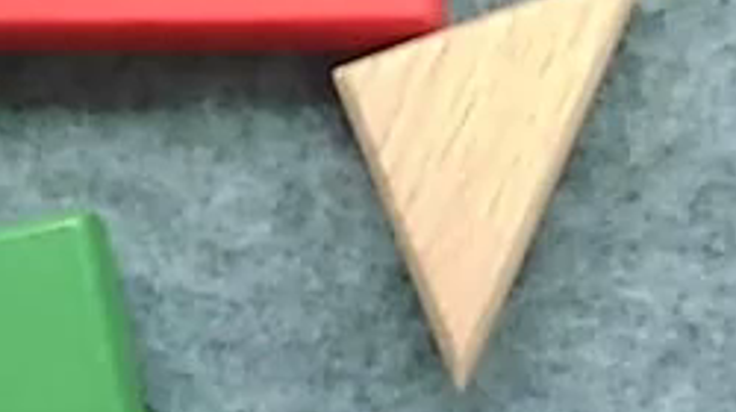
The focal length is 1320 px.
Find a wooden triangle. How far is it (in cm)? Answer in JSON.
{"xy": [472, 110], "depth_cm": 13.1}
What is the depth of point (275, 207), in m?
0.140
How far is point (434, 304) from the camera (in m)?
0.129
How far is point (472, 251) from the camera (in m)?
0.129
